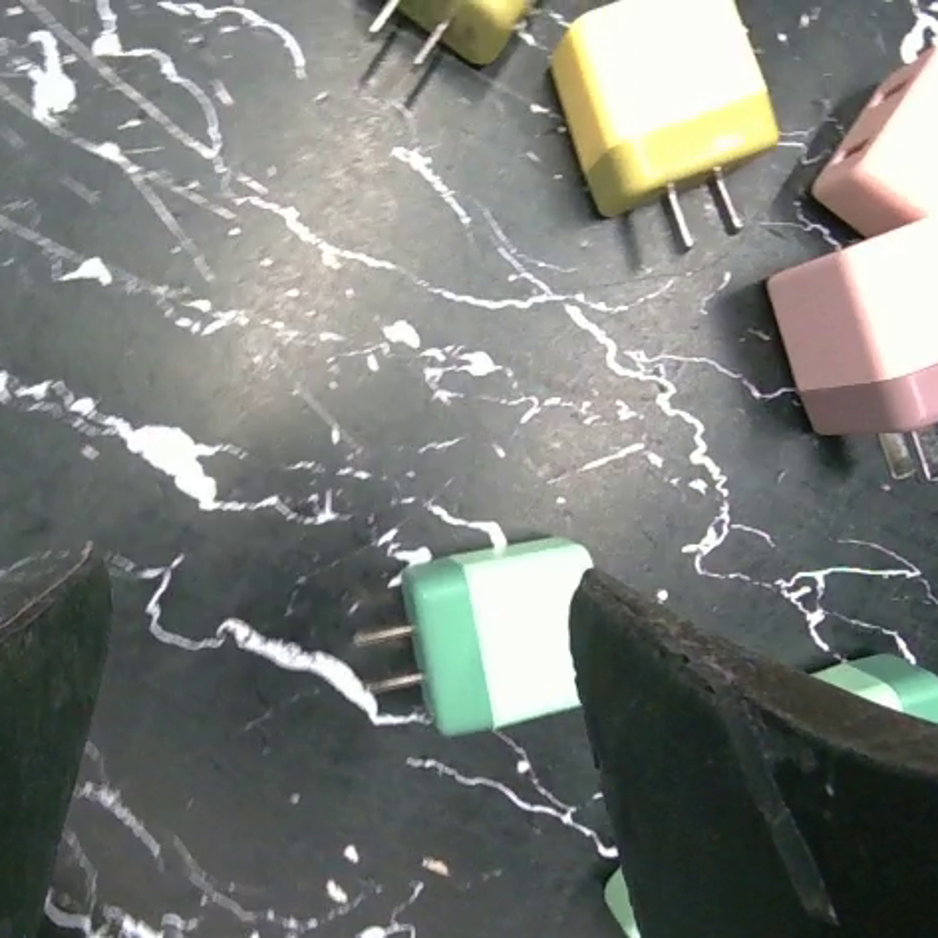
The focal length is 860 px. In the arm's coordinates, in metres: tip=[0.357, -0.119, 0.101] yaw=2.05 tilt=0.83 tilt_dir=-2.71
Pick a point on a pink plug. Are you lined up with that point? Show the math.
Pink plug: at (881, 328)
Going straight down, the gripper lands at: (321, 537)
Error right in the image ≈ 0.127 m
Error up in the image ≈ 0.052 m
Image right, in the arm's axes = (cos(yaw), sin(yaw)) = (cos(2.05), sin(2.05)) = (-0.461, 0.887)
Image up, in the arm's axes = (-sin(yaw), cos(yaw)) = (-0.887, -0.461)
Move = error right × image right + error up × image up = 0.127 × (-0.461, 0.887) + 0.052 × (-0.887, -0.461) = (-0.105, 0.089) m
New position = tip + move = (0.357, -0.119) + (-0.105, 0.089) = (0.252, -0.030) m
Distance to move = √((-0.105)² + 0.089²) = 0.138 m
Lined up (within 0.02 m)? 0.138 ≥ 0.02, so no
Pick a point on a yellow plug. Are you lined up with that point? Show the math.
Yellow plug: at (658, 80)
Going straight down, the gripper lands at: (321, 537)
Error right in the image ≈ 0.078 m
Error up in the image ≈ 0.111 m
Image right, in the arm's axes = (cos(yaw), sin(yaw)) = (cos(2.05), sin(2.05)) = (-0.461, 0.887)
Image up, in the arm's axes = (-sin(yaw), cos(yaw)) = (-0.887, -0.461)
Move = error right × image right + error up × image up = 0.078 × (-0.461, 0.887) + 0.111 × (-0.887, -0.461) = (-0.134, 0.018) m
New position = tip + move = (0.357, -0.119) + (-0.134, 0.018) = (0.223, -0.101) m
Distance to move = √((-0.134)² + 0.018²) = 0.135 m
Lined up (within 0.02 m)? 0.135 ≥ 0.02, so no
